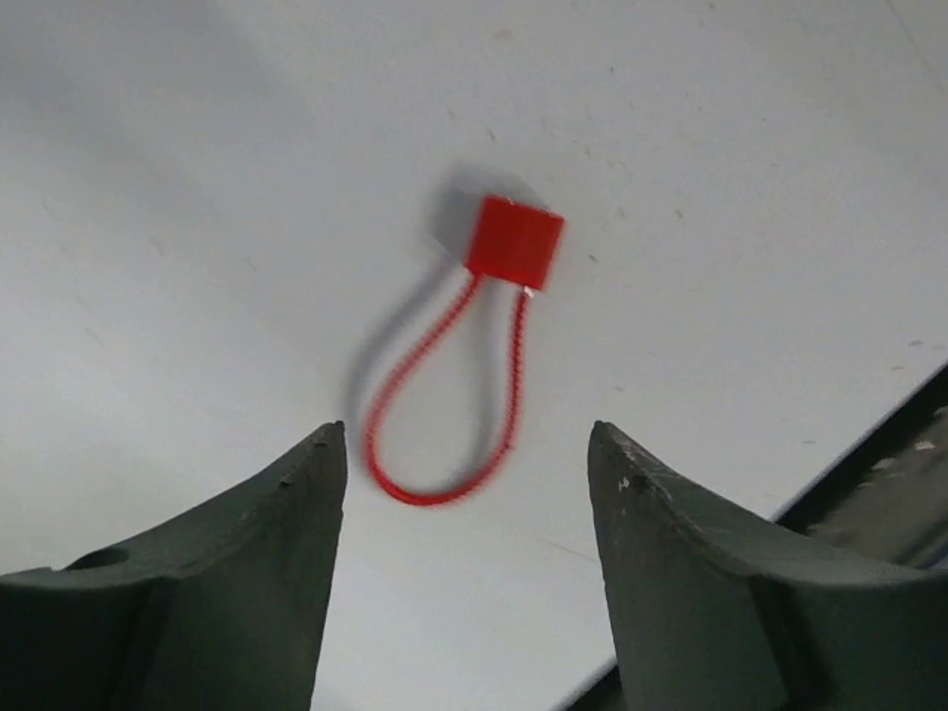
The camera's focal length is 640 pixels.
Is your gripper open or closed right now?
It is open.

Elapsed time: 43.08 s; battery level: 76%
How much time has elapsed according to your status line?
The elapsed time is 43.08 s.

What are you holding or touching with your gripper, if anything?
Nothing.

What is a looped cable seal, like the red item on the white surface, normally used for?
It is normally used to fasten something shut and show whether it has been tampered with.

Before the grasp: does the red tag near [516, 242] fit within a 70 millimetres grip aperture?
yep

